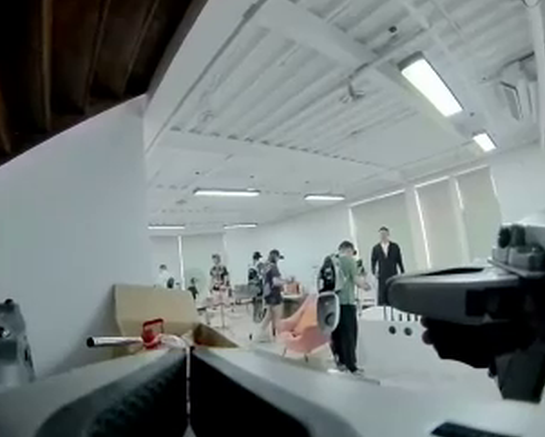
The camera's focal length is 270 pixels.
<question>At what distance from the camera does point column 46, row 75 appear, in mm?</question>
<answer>It's 825 mm away.</answer>
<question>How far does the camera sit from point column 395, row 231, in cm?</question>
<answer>607.0 cm from the camera.</answer>
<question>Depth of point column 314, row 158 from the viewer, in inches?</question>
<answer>161.6 in from the camera.</answer>
